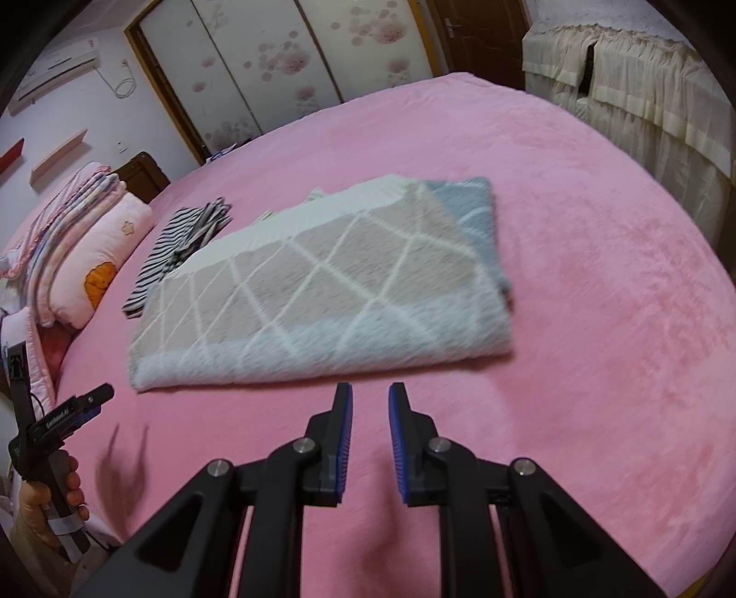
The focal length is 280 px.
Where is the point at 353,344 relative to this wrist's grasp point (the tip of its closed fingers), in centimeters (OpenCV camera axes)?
(-1.2, -1.8, 6.8)

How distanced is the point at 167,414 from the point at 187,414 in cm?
4.2

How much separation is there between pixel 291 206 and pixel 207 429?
35.6 centimetres

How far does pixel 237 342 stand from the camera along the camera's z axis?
0.23 m

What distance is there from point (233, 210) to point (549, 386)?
2.133 ft

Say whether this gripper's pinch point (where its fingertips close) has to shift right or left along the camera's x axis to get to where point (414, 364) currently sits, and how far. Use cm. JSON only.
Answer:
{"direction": "right", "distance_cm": 2.9}

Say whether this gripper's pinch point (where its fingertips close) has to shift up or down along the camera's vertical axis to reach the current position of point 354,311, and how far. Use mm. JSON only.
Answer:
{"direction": "up", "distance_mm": 41}

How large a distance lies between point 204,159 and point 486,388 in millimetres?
2839

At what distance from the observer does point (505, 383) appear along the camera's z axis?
0.536 feet

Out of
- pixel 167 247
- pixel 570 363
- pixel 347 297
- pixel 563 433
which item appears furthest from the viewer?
pixel 167 247

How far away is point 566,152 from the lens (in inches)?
11.28

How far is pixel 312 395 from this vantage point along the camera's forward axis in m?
0.20

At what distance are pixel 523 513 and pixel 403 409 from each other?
0.193ft

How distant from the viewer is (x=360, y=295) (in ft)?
0.73

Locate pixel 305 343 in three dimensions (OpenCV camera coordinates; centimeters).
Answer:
(-4.8, 1.9, 20.7)

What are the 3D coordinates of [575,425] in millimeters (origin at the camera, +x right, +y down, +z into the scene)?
(127, 66, 131)

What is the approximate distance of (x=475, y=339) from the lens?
6.93 inches

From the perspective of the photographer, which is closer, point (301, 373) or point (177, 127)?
point (301, 373)

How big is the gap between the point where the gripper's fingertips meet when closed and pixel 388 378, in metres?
0.06

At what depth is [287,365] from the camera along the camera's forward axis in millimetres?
206

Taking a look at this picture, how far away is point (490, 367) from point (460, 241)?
95mm

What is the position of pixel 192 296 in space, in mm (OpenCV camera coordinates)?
(-229, -27, 313)

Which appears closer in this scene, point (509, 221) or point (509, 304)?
point (509, 304)

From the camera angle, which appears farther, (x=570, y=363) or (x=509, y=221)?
(x=509, y=221)

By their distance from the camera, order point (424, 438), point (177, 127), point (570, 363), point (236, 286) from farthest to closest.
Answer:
1. point (177, 127)
2. point (236, 286)
3. point (570, 363)
4. point (424, 438)

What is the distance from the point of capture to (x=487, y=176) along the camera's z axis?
0.30m

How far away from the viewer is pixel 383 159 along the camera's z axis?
0.42 m
